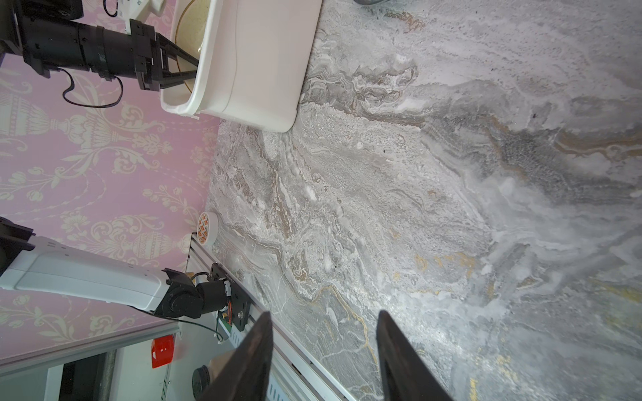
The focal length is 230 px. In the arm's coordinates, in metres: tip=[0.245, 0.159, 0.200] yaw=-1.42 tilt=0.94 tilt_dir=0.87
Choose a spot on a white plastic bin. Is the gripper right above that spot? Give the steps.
White plastic bin: pixel (259, 34)
Where the gripper would land: (446, 276)
Error right in the picture ≈ -0.196 m
Error up in the picture ≈ 0.317 m
Picture right, in the arm's axes = (cos(yaw), sin(yaw)) = (cos(-1.42), sin(-1.42)) = (0.150, -0.989)
Picture up, in the arm's axes = (-sin(yaw), cos(yaw)) = (0.989, 0.150)
Move = error right × picture right + error up × picture up = -0.196 × (0.150, -0.989) + 0.317 × (0.989, 0.150) = (0.284, 0.241) m
Target = tip + move = (0.245, 0.159) + (0.284, 0.241) = (0.529, 0.400) m
Length of the move = √(0.284² + 0.241²) = 0.372 m
Lined up (within 0.02 m)? 0.372 ≥ 0.02, so no
